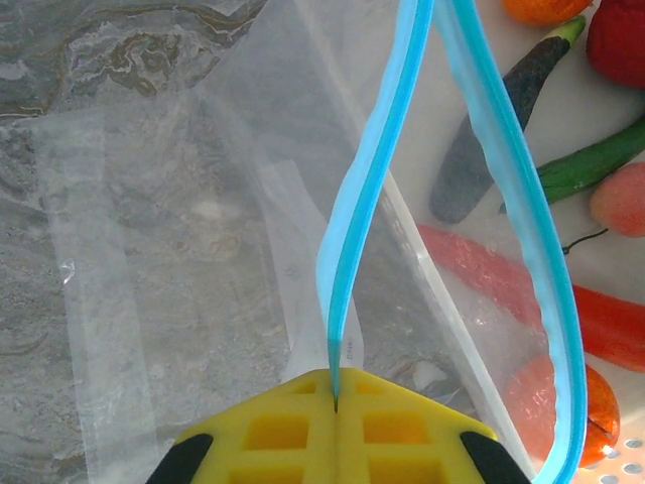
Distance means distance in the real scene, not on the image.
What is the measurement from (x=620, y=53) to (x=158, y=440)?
0.38 meters

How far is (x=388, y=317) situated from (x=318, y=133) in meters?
0.13

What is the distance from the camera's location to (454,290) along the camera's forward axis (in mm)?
261

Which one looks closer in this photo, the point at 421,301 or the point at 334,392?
the point at 334,392

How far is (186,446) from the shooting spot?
60mm

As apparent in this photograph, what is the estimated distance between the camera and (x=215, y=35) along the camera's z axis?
0.911 ft

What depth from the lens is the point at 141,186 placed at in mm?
270

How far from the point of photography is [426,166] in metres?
0.27

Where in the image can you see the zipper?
[348,252]

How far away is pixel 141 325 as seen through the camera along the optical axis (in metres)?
0.26

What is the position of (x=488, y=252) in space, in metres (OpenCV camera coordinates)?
(0.103, 0.006, 0.252)

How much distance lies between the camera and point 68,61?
0.906 feet

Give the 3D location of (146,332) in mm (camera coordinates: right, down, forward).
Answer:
(-121, 60, 263)

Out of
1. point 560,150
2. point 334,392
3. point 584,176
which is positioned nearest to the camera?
point 334,392

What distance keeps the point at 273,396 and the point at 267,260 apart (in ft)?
0.64

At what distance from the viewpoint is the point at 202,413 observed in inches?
10.20

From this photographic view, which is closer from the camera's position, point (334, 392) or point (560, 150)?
point (334, 392)

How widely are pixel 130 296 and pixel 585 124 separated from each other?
33.2cm
